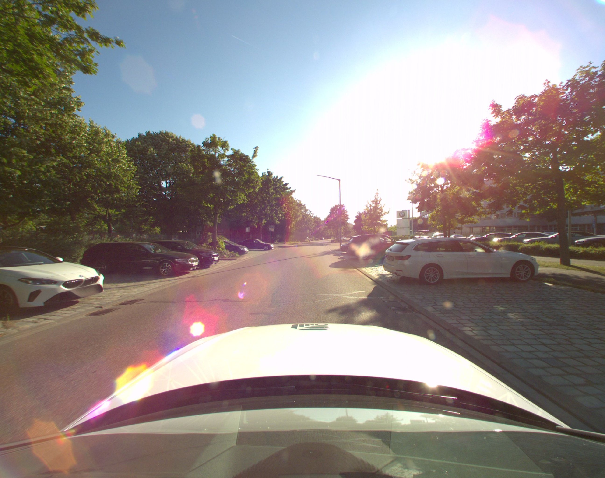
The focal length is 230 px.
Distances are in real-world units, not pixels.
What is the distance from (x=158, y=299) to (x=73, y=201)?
1292 centimetres

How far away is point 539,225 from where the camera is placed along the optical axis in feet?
180

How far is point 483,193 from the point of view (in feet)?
41.7

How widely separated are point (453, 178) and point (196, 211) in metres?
27.4

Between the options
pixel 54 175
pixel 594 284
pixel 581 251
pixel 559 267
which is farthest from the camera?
pixel 581 251

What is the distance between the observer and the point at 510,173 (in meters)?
9.57

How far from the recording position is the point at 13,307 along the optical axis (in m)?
5.01

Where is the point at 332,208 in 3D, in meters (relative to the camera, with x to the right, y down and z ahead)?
(7.12, -7.82, 61.86)

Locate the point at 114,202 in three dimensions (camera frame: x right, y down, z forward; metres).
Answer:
(-13.79, -2.48, 16.26)

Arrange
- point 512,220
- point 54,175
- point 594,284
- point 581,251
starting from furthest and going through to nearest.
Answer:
point 512,220, point 581,251, point 54,175, point 594,284

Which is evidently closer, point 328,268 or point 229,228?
point 328,268

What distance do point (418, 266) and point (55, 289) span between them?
9.43 m

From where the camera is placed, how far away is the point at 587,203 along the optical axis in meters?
12.7

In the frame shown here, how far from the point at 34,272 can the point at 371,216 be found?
126ft

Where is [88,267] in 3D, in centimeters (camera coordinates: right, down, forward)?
(-616, 82, 640)

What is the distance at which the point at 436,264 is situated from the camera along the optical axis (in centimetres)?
725

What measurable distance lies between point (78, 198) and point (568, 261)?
2798 centimetres

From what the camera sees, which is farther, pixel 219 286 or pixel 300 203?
pixel 300 203

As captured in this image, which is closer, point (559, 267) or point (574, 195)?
point (559, 267)

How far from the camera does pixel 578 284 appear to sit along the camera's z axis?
623cm

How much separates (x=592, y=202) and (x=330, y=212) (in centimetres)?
5190

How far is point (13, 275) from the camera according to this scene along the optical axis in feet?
16.6

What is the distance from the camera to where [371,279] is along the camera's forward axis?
8342 mm
